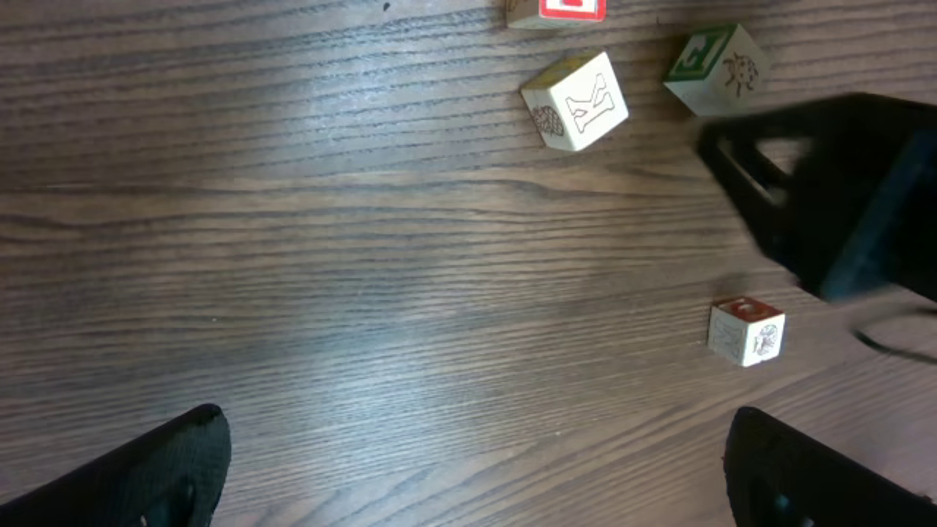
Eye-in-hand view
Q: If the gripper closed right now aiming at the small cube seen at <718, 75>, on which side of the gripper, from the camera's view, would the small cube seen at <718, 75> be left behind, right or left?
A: Right
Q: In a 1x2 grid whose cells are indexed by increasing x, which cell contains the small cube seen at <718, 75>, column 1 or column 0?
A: Column 1
